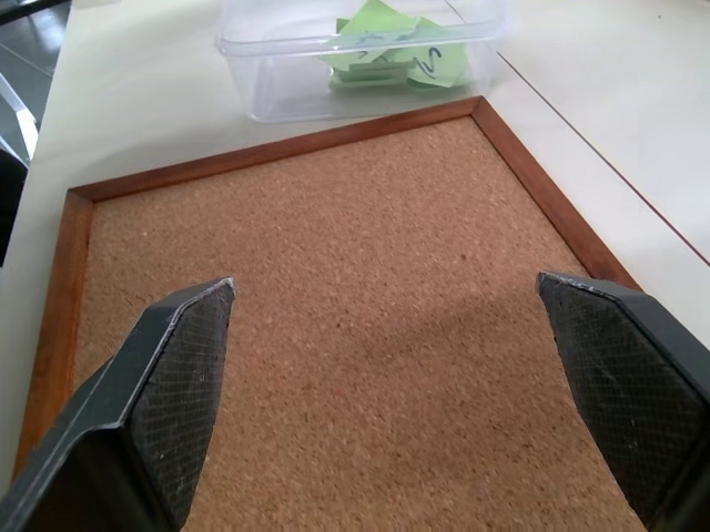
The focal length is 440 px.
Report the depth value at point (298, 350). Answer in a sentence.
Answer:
The distance between the lens and point (298, 350) is 0.208 meters.
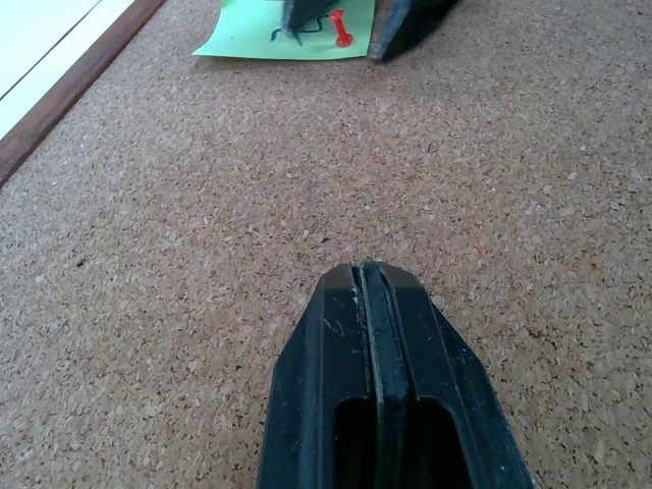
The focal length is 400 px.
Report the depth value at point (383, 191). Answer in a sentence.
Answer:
The distance between the lens and point (383, 191) is 0.123 meters.
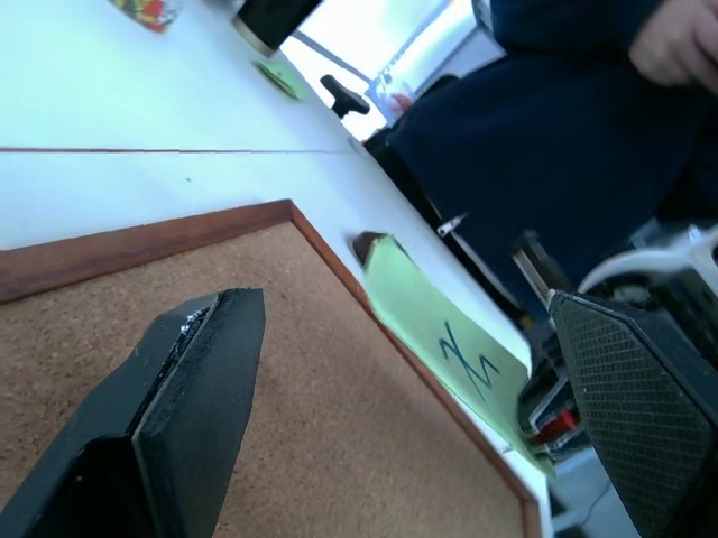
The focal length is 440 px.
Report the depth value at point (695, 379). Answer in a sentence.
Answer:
The distance between the lens and point (695, 379) is 0.062 meters.
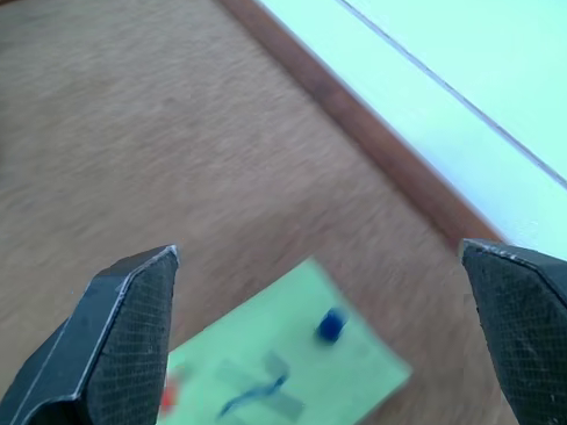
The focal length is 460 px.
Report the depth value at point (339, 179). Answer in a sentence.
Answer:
The distance between the lens and point (339, 179) is 0.190 meters.
